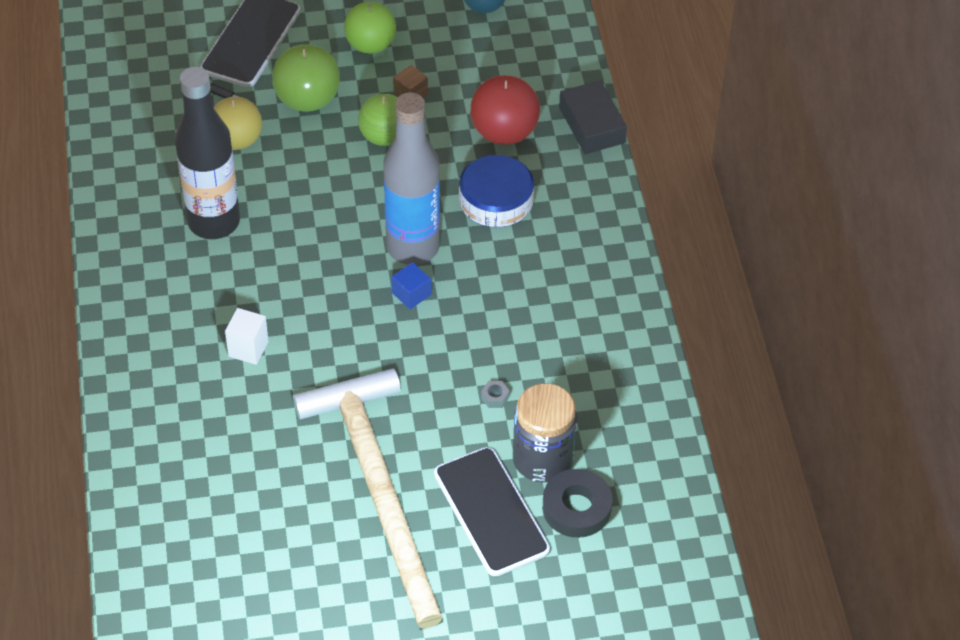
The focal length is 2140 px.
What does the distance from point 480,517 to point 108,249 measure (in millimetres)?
545

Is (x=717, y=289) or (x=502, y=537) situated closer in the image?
(x=502, y=537)

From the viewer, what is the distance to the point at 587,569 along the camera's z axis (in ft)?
7.05

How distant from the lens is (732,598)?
2131 mm

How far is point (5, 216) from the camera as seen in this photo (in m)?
3.56

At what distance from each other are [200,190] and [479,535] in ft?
1.65

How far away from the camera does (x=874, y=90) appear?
2.68 meters

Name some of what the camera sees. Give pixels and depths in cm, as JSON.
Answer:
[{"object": "cube", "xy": [410, 82], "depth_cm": 251.0}, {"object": "can", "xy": [496, 191], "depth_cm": 240.2}]

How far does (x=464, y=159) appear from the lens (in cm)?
247.7

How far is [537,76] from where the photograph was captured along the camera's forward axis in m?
2.56

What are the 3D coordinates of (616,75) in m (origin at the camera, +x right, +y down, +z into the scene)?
(0.240, -0.431, 3.768)

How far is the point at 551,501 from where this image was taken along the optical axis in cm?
217.4

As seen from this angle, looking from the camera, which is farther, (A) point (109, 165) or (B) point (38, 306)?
(B) point (38, 306)

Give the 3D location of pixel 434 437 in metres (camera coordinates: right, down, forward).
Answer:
(-0.048, 0.123, 2.243)

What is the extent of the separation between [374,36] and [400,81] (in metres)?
0.07

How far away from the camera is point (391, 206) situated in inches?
91.17

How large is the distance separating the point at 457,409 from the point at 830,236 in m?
0.89

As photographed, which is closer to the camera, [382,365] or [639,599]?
[639,599]
